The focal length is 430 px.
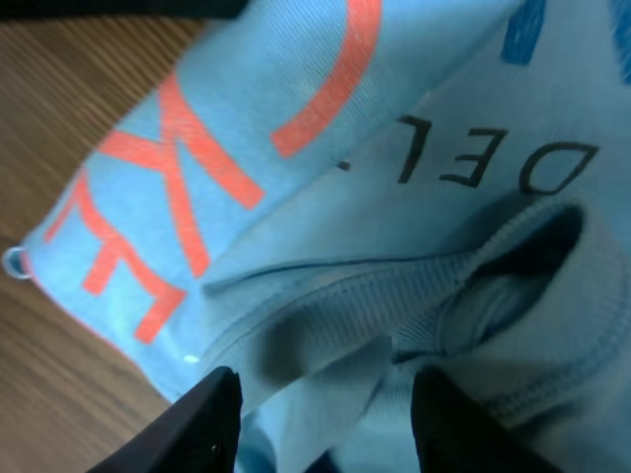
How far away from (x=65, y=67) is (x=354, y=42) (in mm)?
136

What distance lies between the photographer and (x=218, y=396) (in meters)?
0.080

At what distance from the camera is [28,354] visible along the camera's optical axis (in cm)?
21.5

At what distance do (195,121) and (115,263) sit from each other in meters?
0.053

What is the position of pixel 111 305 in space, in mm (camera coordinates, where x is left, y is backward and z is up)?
(65, -136, -22)

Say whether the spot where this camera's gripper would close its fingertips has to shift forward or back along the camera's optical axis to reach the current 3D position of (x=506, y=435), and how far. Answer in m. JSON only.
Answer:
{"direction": "back", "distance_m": 0.033}

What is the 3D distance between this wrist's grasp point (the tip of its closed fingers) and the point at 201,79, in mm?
82

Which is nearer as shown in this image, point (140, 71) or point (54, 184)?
point (140, 71)

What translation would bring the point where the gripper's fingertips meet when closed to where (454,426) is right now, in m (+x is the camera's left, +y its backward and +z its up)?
(-0.020, 0.028, 0.004)

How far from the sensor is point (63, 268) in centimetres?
13.5

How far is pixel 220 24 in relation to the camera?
4.22 inches

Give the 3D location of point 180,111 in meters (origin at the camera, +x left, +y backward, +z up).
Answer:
(0.035, -0.112, 0.033)

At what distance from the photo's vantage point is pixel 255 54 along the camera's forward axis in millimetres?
103

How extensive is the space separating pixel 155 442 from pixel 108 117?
0.483 feet

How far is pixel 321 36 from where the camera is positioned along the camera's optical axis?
0.098 meters

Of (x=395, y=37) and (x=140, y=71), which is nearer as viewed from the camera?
(x=395, y=37)

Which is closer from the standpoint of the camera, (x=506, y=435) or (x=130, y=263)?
(x=506, y=435)

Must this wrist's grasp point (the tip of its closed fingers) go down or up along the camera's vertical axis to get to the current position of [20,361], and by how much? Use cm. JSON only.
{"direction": "down", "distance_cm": 2.9}

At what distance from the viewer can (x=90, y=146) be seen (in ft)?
0.581

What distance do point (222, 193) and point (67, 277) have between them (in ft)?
0.201

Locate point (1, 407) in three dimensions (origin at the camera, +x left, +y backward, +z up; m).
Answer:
(0.168, -0.230, -0.092)

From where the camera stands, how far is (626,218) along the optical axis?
0.108 metres

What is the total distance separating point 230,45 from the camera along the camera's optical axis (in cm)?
10.5

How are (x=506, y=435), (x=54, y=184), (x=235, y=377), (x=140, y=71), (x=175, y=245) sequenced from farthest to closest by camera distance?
(x=54, y=184) → (x=140, y=71) → (x=175, y=245) → (x=235, y=377) → (x=506, y=435)

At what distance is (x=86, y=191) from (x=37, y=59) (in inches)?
3.54

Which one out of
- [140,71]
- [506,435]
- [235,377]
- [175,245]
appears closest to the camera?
[506,435]

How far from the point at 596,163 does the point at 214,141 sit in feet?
0.321
